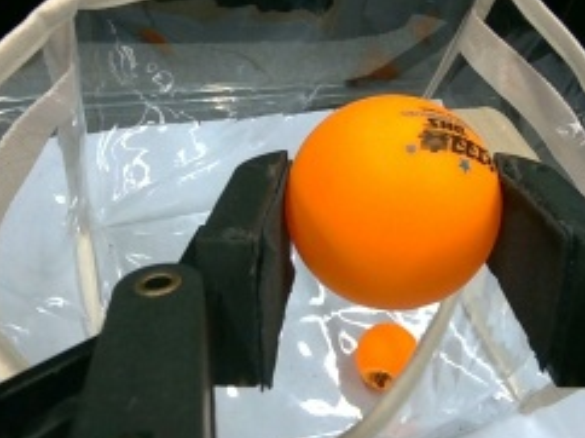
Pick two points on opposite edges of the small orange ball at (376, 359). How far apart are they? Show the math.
Physical span ≈ 3.7 cm
Edge pixels: (361, 375), (405, 330)
Span in pixels = √((405 - 361)² + (375 - 330)²) = 63 px
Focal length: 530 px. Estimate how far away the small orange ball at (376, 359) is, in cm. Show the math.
Depth = focal length · physical span / span in pixels = 530 · 3.7 / 63 = 31.1 cm
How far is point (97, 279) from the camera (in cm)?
32.6
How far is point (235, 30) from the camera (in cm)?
28.2
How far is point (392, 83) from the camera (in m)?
0.358
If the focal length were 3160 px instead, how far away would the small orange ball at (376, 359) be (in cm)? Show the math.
Depth = focal length · physical span / span in pixels = 3160 · 3.7 / 63 = 185.6 cm
